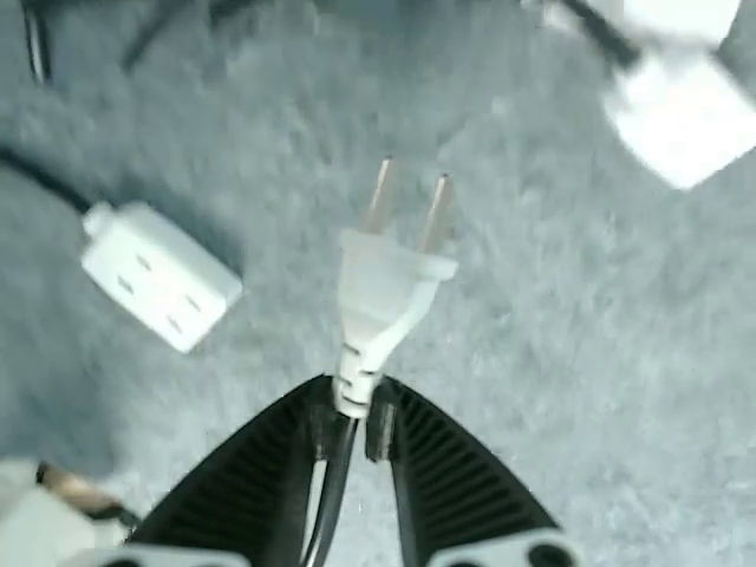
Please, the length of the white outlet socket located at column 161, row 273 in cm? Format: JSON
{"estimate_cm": 6.1}
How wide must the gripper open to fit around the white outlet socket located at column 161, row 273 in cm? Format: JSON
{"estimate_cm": 3.8}
